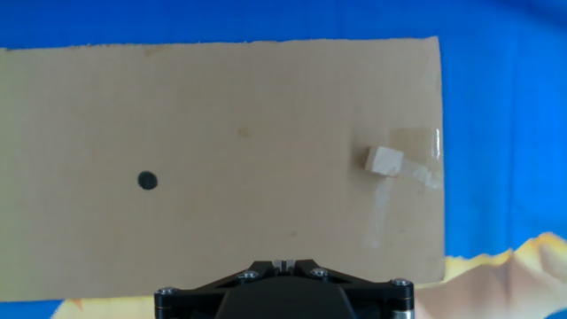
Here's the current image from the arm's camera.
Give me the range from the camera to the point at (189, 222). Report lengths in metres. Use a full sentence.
The camera sees the point at (189, 222) at a depth of 0.461 m.
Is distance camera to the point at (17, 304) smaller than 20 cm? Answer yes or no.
no
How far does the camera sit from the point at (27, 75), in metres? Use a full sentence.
Seen from the camera, the point at (27, 75) lies at a depth of 0.454 m.
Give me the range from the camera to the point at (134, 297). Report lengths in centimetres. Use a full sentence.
The point at (134, 297) has a depth from the camera of 45.9 cm.
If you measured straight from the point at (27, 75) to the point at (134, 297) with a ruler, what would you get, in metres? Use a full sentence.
In the real scene, the point at (27, 75) and the point at (134, 297) are separated by 0.279 m, point to point.
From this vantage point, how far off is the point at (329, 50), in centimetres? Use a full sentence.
From the viewpoint of this photo, the point at (329, 50) is 47.3 cm away.
